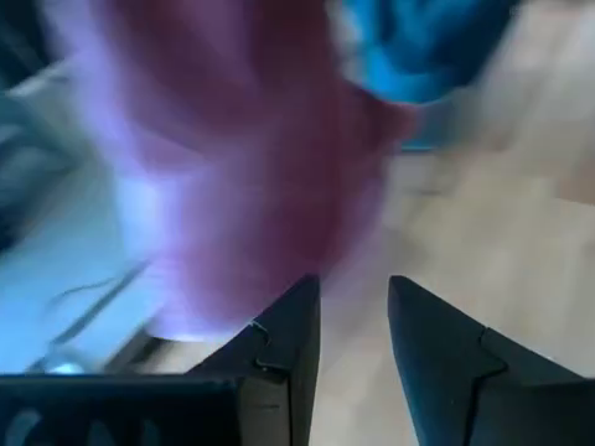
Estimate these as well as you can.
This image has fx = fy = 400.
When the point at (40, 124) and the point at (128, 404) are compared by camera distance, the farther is the point at (40, 124).
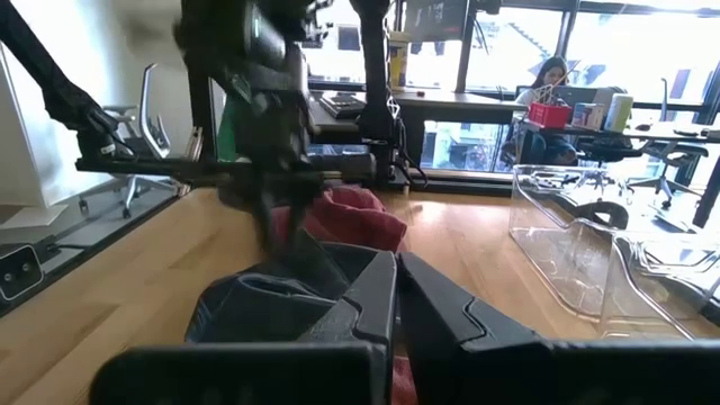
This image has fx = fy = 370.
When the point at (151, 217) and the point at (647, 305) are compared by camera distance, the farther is the point at (151, 217).
